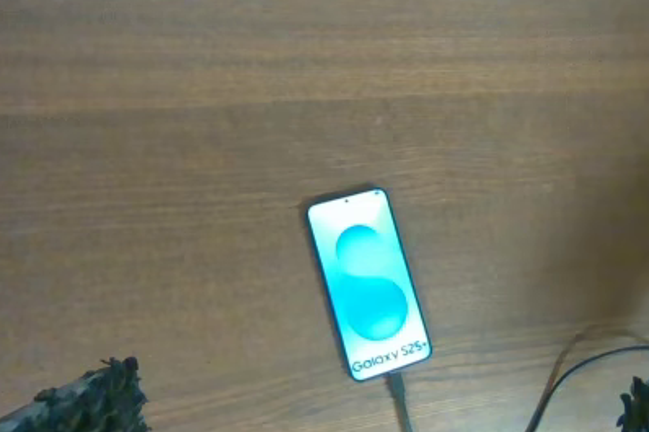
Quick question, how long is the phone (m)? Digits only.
0.157
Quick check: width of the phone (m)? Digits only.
0.074
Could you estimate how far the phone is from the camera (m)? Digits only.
0.461
